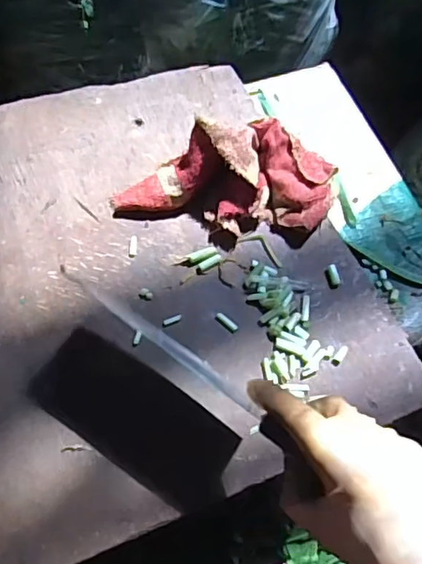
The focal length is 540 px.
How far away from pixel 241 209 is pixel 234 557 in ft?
1.452

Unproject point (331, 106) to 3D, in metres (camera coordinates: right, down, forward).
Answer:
(0.131, -0.190, 0.623)

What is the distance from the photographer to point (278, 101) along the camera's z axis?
621 mm

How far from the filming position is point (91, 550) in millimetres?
377

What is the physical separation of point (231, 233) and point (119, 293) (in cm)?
11.8

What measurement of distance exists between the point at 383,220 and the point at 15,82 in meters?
0.545

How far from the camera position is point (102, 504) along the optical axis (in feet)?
1.285

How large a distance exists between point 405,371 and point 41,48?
61.3cm

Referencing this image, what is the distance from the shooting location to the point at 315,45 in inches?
33.53

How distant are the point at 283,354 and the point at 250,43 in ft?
1.648

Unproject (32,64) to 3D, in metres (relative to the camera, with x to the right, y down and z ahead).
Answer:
(-0.249, -0.297, 0.757)

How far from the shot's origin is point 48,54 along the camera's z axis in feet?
2.436

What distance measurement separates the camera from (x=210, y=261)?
1.630ft

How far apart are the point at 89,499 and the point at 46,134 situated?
363 millimetres

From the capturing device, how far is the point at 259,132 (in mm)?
525

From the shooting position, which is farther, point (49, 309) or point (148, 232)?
point (148, 232)

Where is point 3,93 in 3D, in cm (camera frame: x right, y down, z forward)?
(-29.7, -26.5, 77.7)

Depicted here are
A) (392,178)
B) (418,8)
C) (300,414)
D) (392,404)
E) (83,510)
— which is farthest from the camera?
(418,8)

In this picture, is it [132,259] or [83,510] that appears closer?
[83,510]

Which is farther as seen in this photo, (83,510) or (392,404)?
(392,404)

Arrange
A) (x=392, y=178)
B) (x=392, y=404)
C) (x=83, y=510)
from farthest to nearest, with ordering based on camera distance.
(x=392, y=178) → (x=392, y=404) → (x=83, y=510)

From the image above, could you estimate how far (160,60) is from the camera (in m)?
0.752

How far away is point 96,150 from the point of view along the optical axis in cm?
55.6
